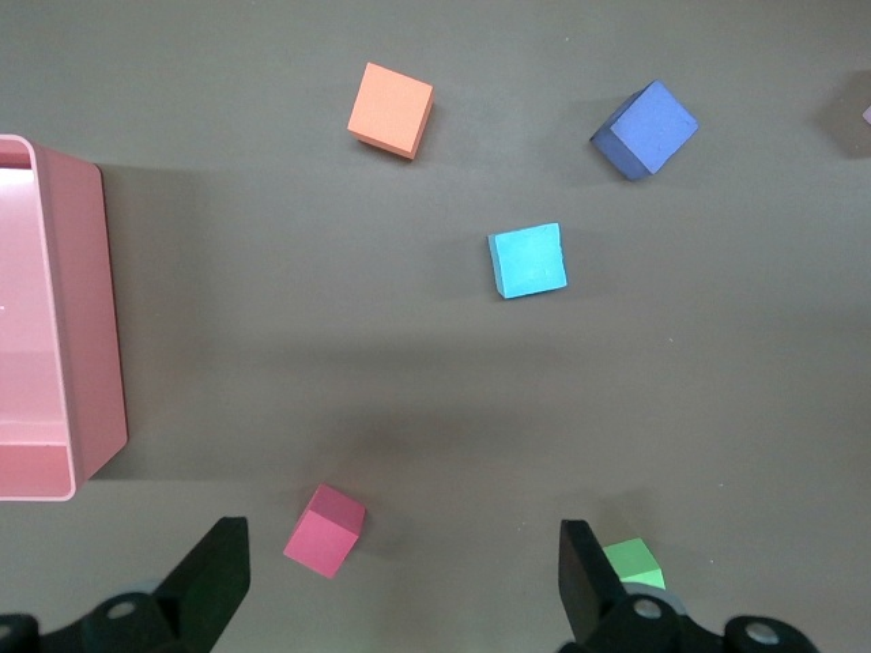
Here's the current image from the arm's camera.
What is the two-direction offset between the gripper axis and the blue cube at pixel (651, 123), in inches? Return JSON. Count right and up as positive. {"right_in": 7.8, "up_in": 8.7}
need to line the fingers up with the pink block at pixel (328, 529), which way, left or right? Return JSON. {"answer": "left"}
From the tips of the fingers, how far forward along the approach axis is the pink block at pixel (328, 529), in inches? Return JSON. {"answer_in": 14.3}
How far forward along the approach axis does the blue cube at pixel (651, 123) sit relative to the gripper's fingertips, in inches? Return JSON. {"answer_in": 12.7}
